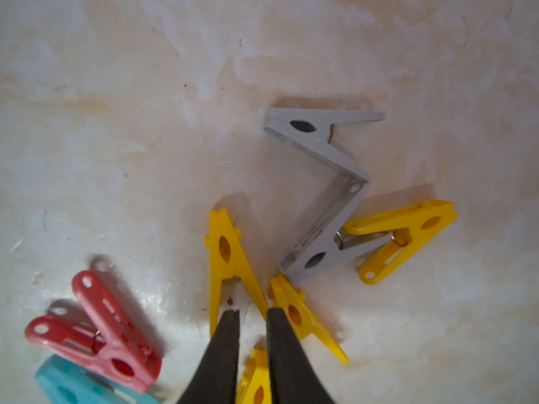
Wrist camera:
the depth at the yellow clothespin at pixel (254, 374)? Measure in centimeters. 10.9
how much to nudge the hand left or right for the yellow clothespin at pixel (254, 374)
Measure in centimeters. left: 0.2
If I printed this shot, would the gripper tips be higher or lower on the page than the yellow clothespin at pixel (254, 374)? higher
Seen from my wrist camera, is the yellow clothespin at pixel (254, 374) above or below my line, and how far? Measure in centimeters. down: 3.1
